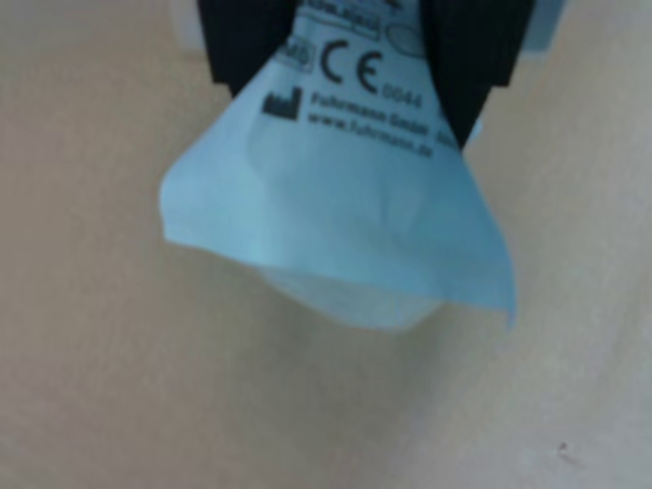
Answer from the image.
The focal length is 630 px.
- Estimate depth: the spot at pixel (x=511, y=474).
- Depth: 185 millimetres.
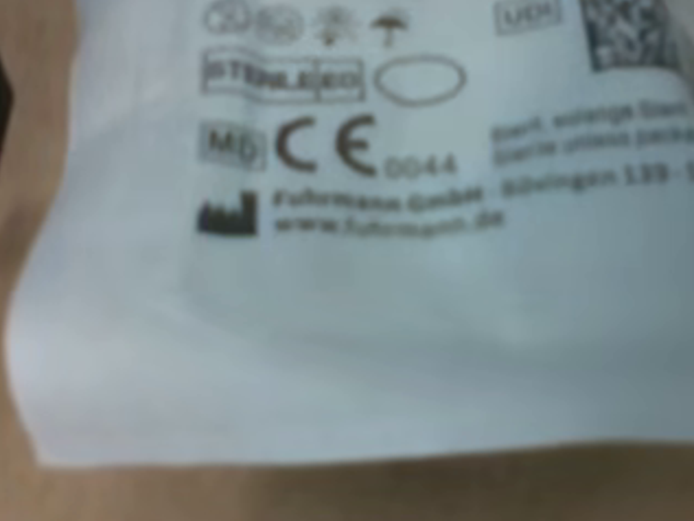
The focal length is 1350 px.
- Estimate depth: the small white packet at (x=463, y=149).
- Depth: 101 millimetres.
